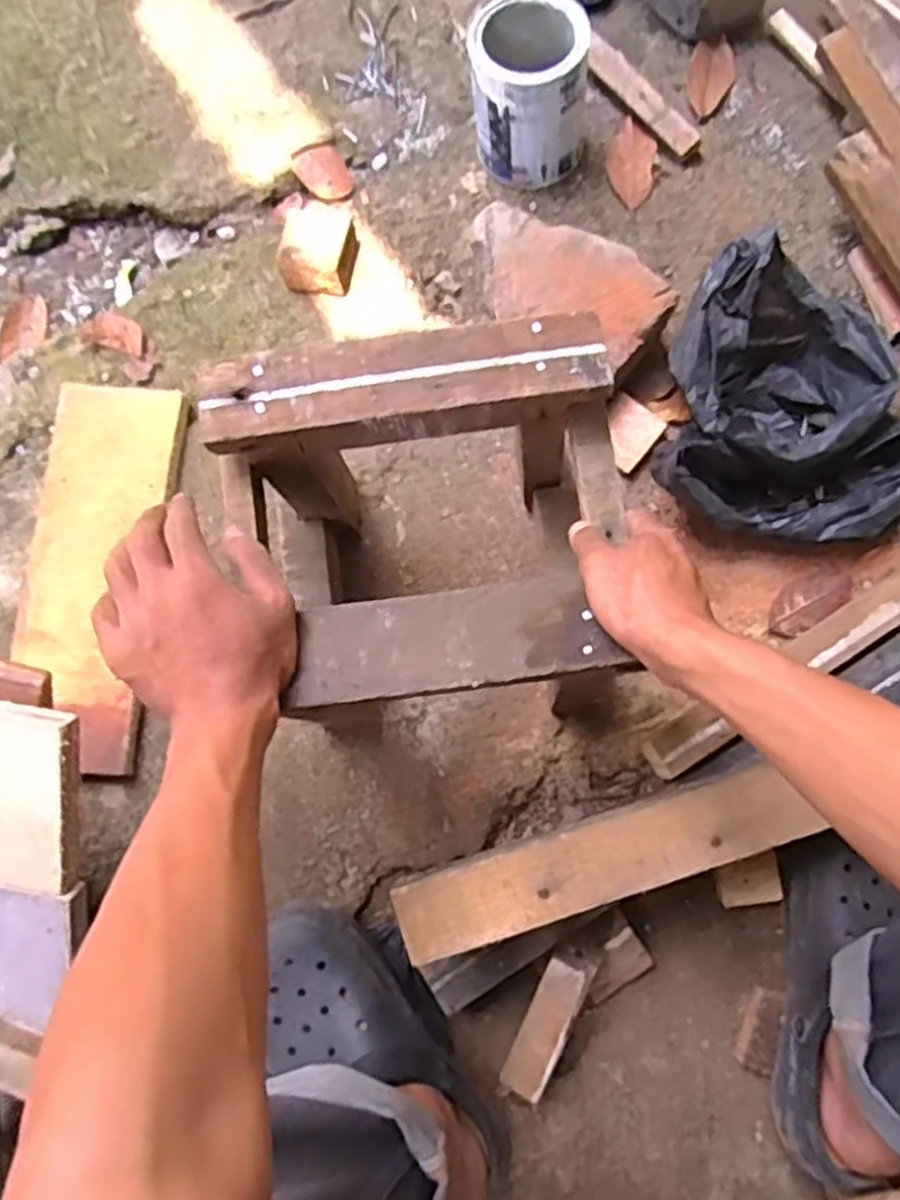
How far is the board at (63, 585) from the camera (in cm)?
72.4
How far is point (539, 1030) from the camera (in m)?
0.632
